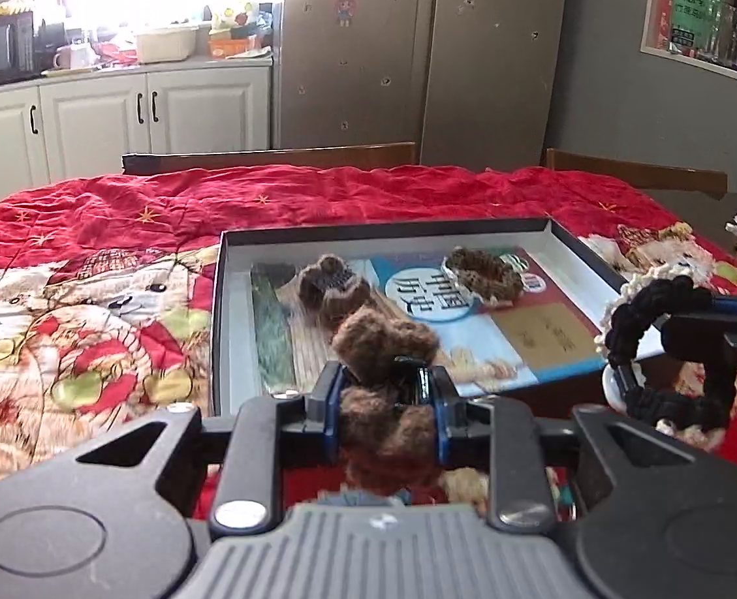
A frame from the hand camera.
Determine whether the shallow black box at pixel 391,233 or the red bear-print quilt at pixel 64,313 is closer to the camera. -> red bear-print quilt
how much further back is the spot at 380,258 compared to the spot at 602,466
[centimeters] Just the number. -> 36.1
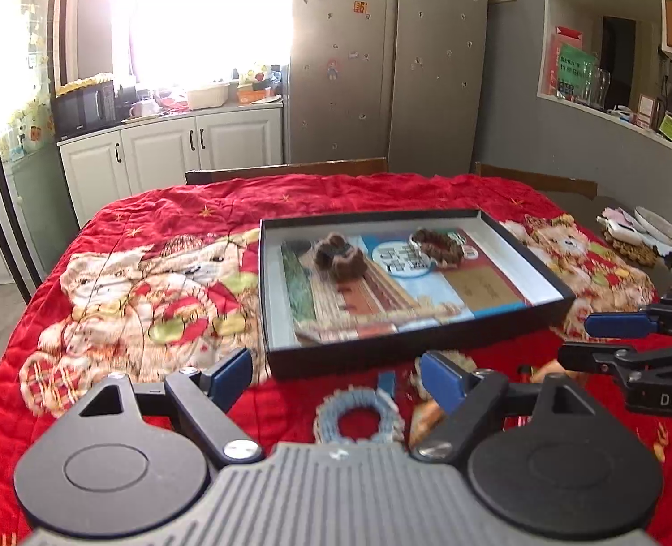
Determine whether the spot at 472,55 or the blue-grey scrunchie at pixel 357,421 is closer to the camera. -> blue-grey scrunchie at pixel 357,421
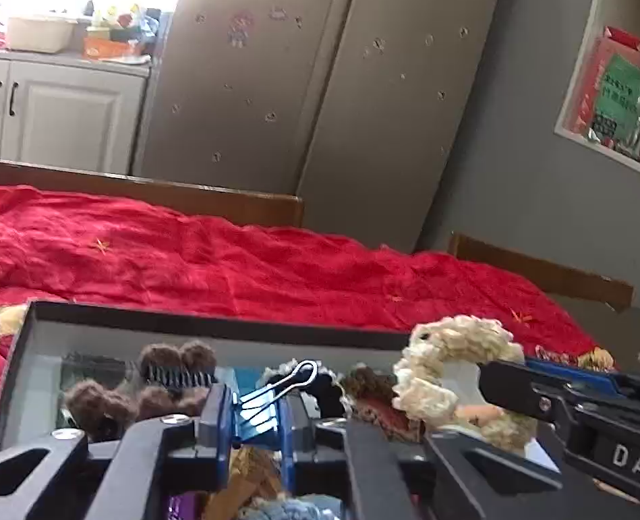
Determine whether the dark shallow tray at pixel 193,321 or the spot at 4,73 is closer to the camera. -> dark shallow tray at pixel 193,321
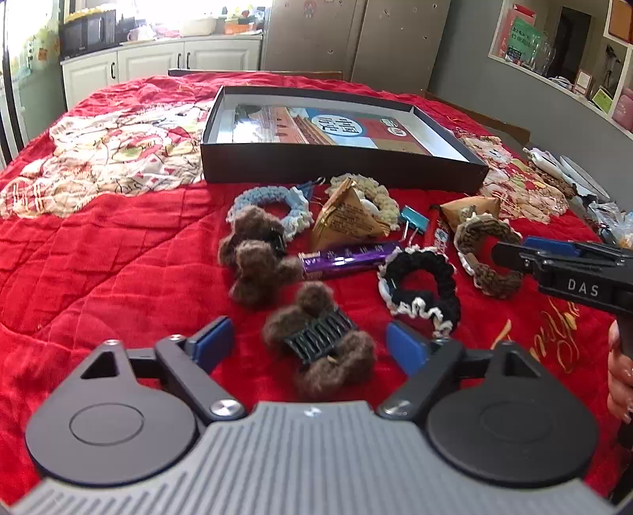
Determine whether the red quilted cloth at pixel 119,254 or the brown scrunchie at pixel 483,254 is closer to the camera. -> red quilted cloth
